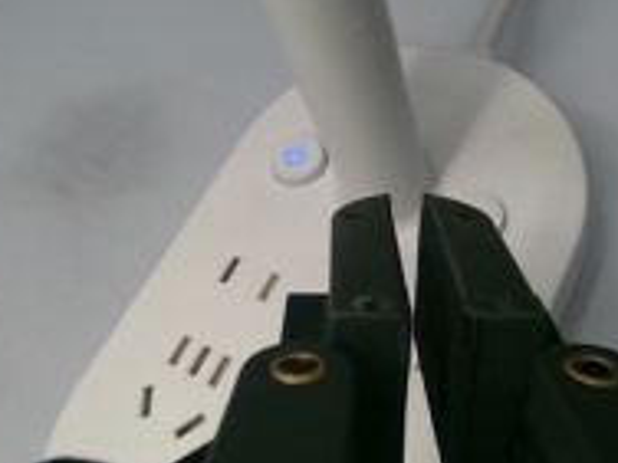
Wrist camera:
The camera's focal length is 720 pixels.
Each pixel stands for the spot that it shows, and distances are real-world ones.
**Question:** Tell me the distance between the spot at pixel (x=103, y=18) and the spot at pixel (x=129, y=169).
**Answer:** The estimated distance from the spot at pixel (x=129, y=169) to the spot at pixel (x=103, y=18) is 8.3 cm.

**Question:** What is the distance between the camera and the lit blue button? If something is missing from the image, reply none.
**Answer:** The range from the camera to the lit blue button is 19.6 cm.

